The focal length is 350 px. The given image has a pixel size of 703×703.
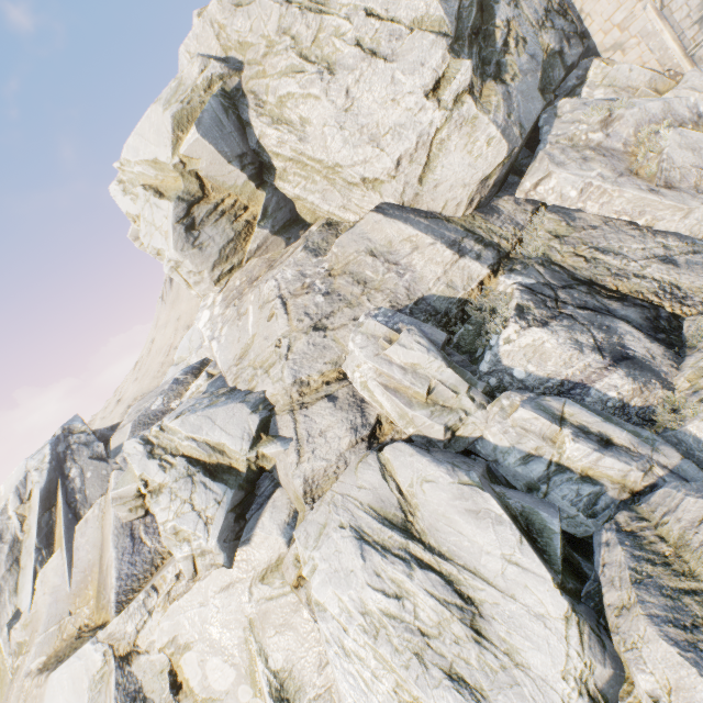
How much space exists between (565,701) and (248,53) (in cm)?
2109

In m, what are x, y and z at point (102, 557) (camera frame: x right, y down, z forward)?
(-7.92, 6.56, 11.19)

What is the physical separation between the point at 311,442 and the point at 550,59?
16.8 meters

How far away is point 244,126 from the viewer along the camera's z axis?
592 inches

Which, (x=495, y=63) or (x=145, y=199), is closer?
(x=495, y=63)

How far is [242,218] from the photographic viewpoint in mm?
16422

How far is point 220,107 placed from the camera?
1432 centimetres

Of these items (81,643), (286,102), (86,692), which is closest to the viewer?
(86,692)

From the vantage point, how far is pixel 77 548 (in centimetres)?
1192

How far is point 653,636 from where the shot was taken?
4266 mm

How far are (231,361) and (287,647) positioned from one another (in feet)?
30.0

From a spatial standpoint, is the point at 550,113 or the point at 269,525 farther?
the point at 550,113

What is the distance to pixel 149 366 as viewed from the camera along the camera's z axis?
45.8 m

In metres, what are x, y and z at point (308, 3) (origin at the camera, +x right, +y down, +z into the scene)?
(-1.59, -12.77, 12.91)

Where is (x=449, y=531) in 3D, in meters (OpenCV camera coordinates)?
(1.90, 3.47, 6.80)

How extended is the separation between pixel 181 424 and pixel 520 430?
31.8 feet

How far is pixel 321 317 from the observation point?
12.2 meters

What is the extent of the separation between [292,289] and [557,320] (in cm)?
884

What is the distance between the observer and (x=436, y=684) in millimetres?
5457

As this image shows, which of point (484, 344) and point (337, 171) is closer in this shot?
point (484, 344)

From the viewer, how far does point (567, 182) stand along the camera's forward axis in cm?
1182

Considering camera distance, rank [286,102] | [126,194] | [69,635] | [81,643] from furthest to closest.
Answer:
[126,194], [286,102], [69,635], [81,643]

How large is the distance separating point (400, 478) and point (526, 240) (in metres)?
8.81
